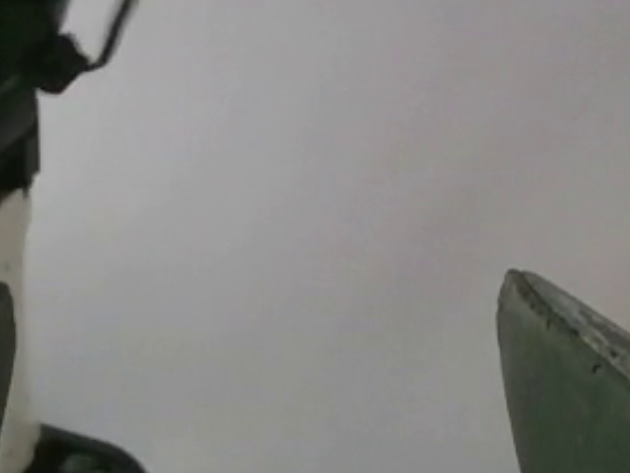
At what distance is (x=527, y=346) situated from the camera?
135 mm

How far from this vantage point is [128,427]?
0.858 m

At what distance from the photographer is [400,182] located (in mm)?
790

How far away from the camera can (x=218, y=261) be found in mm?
816

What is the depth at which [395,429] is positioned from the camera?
84.2cm

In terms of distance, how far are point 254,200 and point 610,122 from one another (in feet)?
0.958

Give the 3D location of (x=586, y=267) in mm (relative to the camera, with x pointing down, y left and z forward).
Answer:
(24, -219, 797)

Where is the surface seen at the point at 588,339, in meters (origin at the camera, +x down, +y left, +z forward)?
(0.012, -0.032, 0.114)

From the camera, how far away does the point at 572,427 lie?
11.7 cm

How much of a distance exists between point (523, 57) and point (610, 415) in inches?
27.10

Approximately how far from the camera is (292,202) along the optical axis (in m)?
0.800

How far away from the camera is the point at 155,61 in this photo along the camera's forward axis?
779 millimetres

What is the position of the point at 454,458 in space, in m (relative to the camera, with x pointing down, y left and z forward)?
(0.187, -0.117, 0.846)

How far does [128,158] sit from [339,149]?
0.175 metres

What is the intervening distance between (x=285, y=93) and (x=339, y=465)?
32.4cm

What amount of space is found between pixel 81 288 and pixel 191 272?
97 mm

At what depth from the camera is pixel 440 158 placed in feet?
2.570

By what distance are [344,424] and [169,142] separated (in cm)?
28.2
